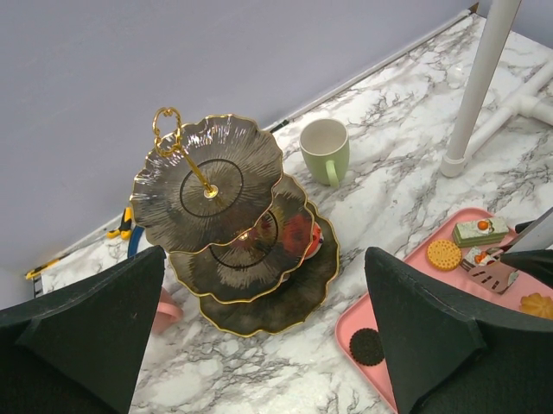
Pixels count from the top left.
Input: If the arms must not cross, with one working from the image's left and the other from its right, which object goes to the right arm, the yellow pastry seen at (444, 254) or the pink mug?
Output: the yellow pastry
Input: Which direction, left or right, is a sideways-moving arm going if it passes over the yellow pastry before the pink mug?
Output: left
